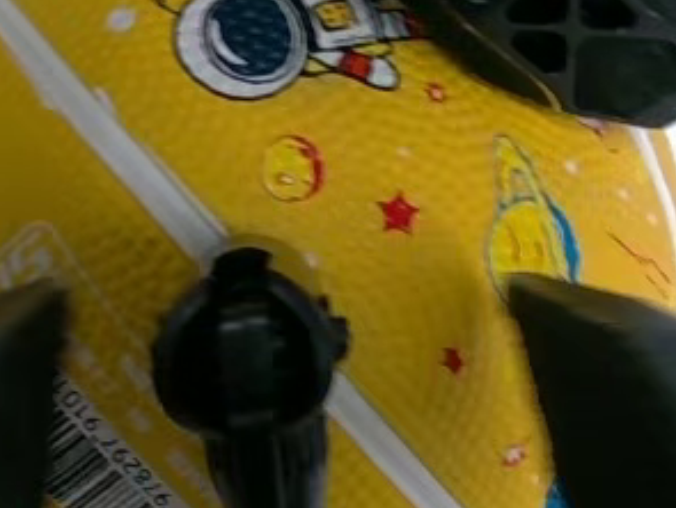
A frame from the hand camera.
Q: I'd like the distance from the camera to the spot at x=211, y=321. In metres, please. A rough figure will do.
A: 0.09 m
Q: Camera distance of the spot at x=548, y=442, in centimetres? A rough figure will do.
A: 10 cm
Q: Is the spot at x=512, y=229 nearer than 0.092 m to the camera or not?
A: no
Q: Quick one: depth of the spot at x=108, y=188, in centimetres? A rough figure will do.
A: 10 cm
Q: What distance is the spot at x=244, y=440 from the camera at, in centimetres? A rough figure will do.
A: 9 cm
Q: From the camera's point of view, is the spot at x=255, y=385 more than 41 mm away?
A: yes
